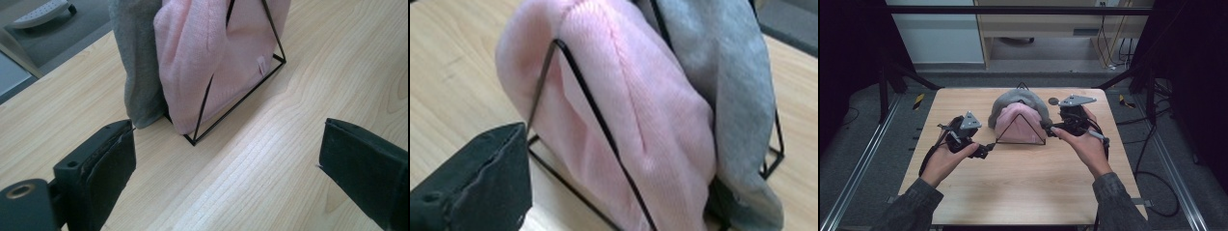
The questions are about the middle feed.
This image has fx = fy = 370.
estimated depth of the pink hat near (628, 124) (inches) = 7.0
Euclidean distance point (536, 80) to point (794, 187) (inches) = 9.5
point (536, 80) compared to point (575, 226), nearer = point (536, 80)
measured depth of point (574, 102) (inches) = 8.4
point (670, 160) camera distance (inches) = 7.4
